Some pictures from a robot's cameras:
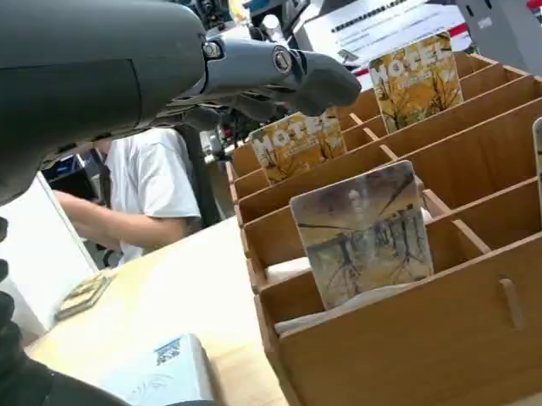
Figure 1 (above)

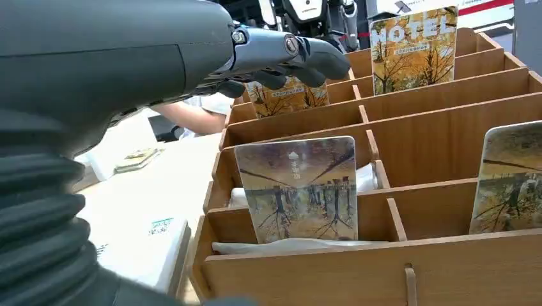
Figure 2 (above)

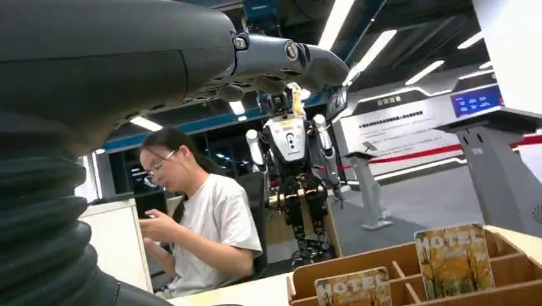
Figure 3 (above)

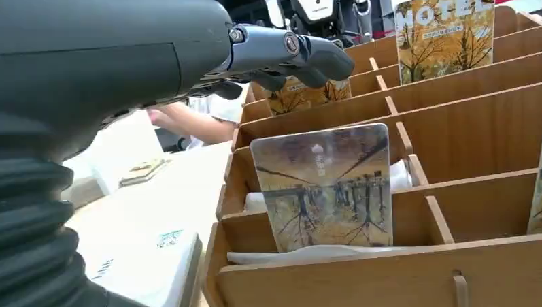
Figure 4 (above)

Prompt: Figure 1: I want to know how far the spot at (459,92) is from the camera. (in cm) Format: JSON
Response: {"answer_cm": 23}

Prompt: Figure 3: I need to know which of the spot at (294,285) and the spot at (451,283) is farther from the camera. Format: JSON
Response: {"answer": "spot at (294,285)"}

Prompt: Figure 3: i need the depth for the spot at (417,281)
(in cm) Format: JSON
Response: {"answer_cm": 21}

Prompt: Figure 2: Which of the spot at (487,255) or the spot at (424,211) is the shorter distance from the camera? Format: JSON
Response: {"answer": "spot at (487,255)"}

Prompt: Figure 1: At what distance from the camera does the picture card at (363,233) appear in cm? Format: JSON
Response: {"answer_cm": 15}

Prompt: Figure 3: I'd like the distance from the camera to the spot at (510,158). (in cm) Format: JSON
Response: {"answer_cm": 129}

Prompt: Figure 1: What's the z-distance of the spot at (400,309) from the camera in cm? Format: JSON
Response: {"answer_cm": 14}

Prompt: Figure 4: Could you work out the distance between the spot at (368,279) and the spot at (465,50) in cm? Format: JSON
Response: {"answer_cm": 15}

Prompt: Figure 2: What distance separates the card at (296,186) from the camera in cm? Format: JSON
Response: {"answer_cm": 12}

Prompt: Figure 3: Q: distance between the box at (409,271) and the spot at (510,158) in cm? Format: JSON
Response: {"answer_cm": 146}

